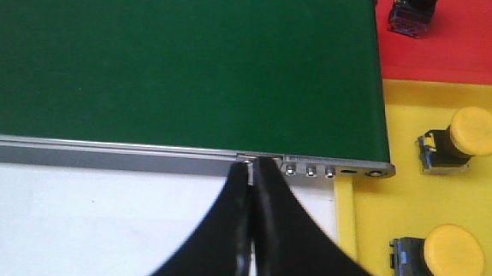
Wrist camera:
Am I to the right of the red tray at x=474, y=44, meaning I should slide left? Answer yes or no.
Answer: no
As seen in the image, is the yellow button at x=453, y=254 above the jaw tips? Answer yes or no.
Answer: no
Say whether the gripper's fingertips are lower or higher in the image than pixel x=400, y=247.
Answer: higher
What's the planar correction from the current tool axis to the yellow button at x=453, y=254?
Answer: right: 12.3 cm; down: 12.5 cm
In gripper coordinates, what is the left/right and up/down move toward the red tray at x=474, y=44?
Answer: right: 22.2 cm; down: 4.9 cm
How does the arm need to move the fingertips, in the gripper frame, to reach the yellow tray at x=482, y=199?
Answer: right: 19.1 cm; down: 15.1 cm; forward: 20.3 cm
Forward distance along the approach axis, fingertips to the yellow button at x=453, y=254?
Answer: 11.2 cm
